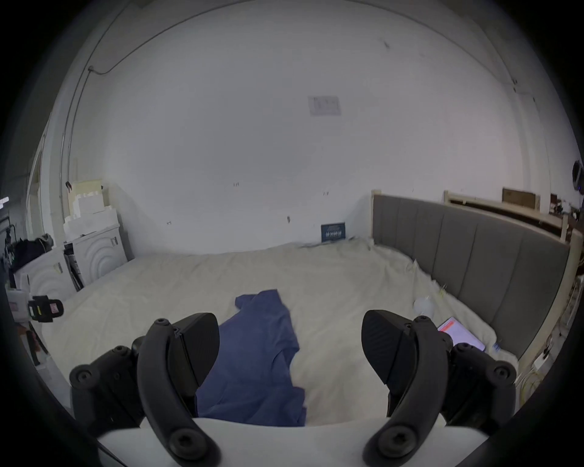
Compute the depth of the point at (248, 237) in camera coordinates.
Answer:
1.234 m
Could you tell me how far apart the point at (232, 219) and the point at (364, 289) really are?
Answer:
0.986 m
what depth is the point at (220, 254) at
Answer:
1.154 m
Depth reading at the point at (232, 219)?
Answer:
1.199 m
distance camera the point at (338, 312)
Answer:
0.492 m
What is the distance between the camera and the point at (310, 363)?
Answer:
0.339 m
